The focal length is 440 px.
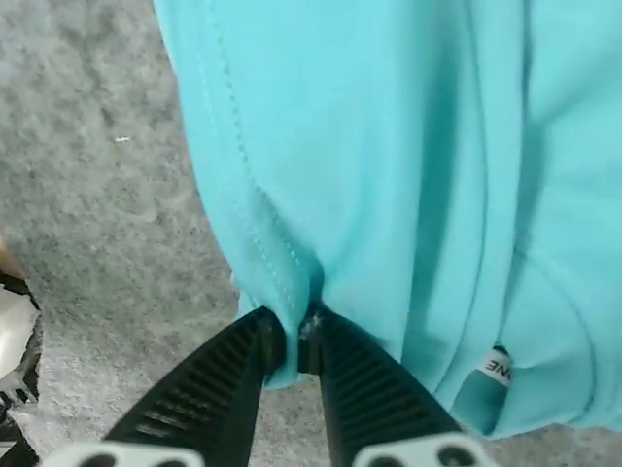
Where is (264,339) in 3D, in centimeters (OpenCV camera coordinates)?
(-1.4, 2.7, 11.4)

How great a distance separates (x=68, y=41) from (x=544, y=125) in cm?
13.2

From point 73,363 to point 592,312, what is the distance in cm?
21.0

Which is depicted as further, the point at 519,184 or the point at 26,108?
the point at 26,108

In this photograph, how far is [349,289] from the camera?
12.0 centimetres

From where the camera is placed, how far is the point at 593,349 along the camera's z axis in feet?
0.361

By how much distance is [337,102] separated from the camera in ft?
0.341

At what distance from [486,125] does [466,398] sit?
0.079 m

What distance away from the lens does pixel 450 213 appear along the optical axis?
107mm

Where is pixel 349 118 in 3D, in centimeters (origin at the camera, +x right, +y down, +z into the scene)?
(0.8, -2.8, 10.5)

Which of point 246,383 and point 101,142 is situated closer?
point 246,383

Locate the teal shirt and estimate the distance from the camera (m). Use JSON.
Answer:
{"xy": [389, 146], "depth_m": 0.102}

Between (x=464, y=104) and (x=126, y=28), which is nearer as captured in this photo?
(x=464, y=104)

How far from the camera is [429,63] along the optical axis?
95mm

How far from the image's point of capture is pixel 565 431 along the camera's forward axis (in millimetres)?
136

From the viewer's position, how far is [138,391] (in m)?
0.200

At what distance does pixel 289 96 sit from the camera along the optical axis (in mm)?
107

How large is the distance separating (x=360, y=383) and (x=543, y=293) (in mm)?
52
